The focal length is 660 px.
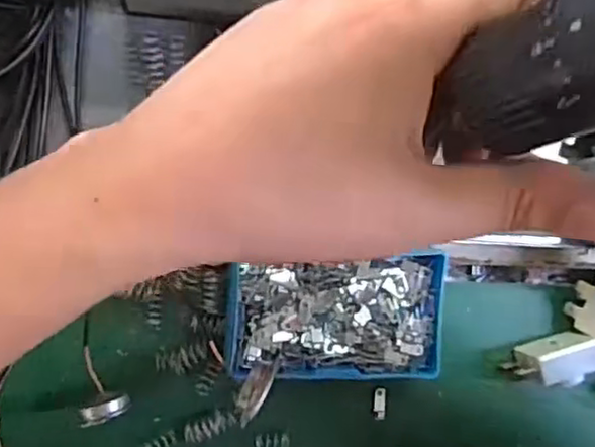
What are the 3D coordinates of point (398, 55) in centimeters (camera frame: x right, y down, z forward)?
(2.5, -4.1, 16.2)

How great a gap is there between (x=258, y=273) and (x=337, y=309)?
0.048 metres

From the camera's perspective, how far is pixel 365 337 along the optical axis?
0.358 m

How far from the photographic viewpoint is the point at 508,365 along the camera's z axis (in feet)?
1.288

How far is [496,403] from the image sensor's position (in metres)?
0.393

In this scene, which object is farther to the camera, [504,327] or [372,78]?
[504,327]

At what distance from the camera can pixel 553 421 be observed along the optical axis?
399 mm

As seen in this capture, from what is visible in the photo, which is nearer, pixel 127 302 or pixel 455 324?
pixel 127 302

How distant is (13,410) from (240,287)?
0.131m

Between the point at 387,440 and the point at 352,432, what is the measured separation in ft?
0.072

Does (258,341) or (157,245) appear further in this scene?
(258,341)

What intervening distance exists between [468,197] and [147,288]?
0.713 feet

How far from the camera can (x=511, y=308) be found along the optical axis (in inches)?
15.65

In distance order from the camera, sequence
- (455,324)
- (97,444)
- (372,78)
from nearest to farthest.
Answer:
1. (372,78)
2. (97,444)
3. (455,324)

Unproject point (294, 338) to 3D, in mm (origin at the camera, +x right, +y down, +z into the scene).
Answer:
(-2, 61, 354)

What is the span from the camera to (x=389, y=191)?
0.171m

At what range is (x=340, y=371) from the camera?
0.354 m

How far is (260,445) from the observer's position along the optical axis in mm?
364

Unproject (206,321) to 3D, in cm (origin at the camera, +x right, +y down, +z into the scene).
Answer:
(-4.9, 5.2, 35.3)

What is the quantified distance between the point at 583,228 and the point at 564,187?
0.039 feet

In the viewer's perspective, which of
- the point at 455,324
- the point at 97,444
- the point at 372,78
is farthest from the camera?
the point at 455,324

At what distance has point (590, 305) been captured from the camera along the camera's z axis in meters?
0.386

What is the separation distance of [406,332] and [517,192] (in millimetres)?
199
